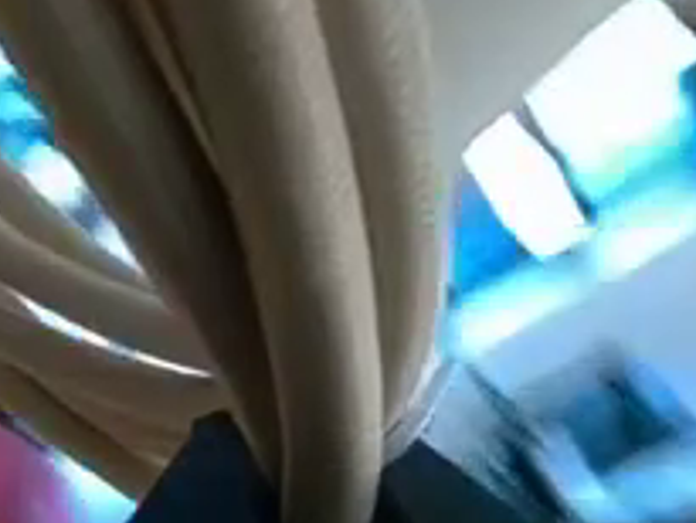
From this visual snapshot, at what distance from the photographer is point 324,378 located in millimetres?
84

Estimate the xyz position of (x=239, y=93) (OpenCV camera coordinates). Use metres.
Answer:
(-0.008, -0.011, 0.075)

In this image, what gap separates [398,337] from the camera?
89 mm

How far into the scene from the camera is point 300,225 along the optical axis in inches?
3.11

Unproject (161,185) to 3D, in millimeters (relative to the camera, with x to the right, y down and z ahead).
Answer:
(-14, -6, 80)

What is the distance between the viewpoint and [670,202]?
498.5cm

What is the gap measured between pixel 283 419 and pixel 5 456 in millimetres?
670

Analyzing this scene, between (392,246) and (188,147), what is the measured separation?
0.058 feet

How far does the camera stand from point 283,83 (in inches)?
2.96

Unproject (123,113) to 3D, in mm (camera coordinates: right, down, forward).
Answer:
(-16, -11, 78)

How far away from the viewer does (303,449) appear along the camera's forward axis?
8.8cm

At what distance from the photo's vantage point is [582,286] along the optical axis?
5.077 m

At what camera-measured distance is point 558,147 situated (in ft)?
16.498

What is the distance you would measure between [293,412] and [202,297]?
12 millimetres

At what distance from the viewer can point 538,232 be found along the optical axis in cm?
507.1
